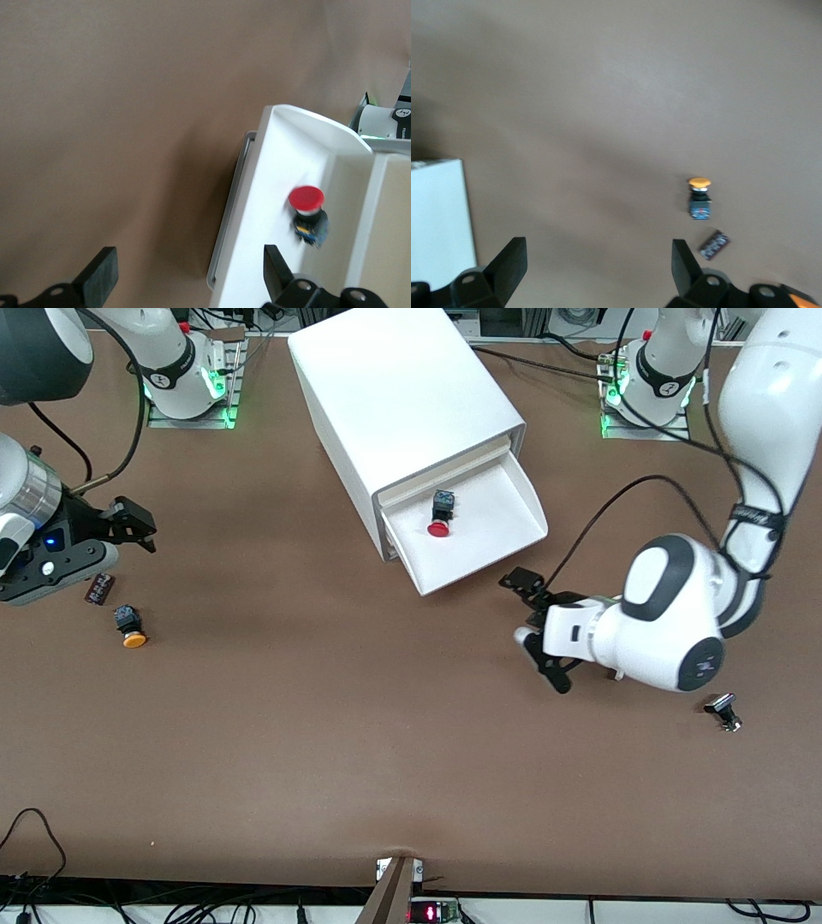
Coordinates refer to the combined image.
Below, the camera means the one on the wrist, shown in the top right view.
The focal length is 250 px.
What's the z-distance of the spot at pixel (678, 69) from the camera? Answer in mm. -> 479 millimeters
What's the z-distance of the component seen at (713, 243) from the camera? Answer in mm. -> 510 millimeters
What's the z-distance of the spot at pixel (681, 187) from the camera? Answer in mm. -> 517 millimeters
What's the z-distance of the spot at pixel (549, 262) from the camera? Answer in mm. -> 567 millimeters
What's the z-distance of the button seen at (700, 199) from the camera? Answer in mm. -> 494 millimeters
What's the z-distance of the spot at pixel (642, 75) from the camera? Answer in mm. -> 485 millimeters
